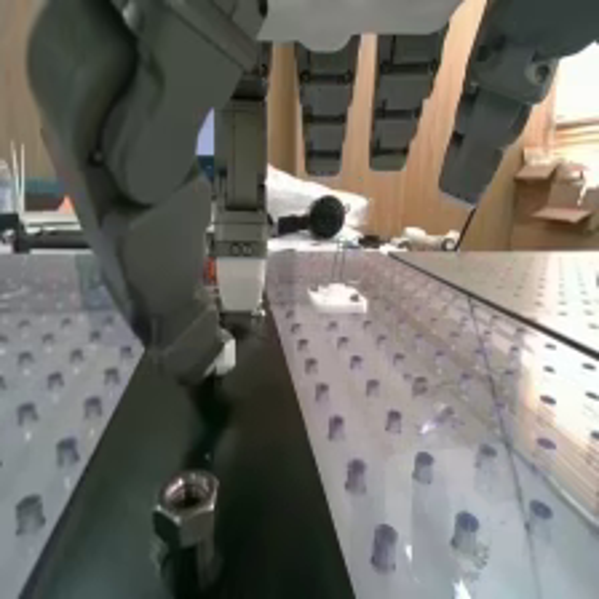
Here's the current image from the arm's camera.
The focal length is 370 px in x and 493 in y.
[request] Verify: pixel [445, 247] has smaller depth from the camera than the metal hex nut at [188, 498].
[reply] nope
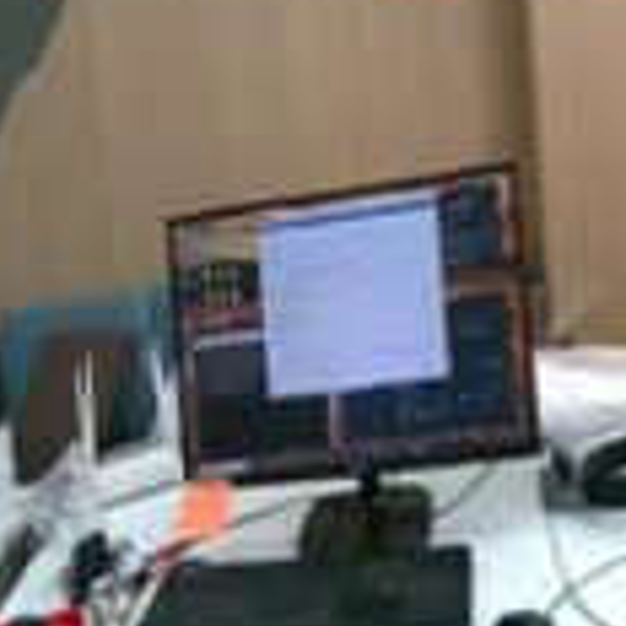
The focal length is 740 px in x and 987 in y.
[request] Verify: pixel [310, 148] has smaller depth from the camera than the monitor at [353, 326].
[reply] nope
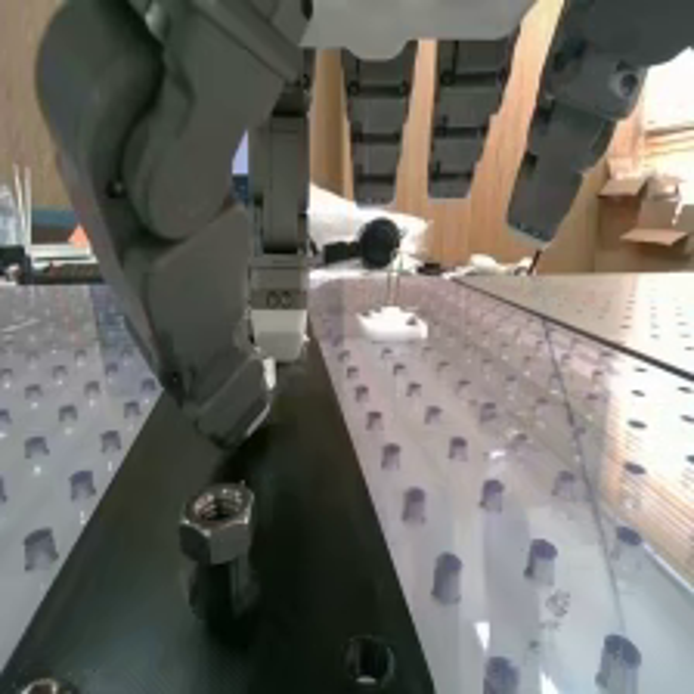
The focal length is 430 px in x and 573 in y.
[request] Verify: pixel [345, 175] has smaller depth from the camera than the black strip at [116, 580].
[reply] nope
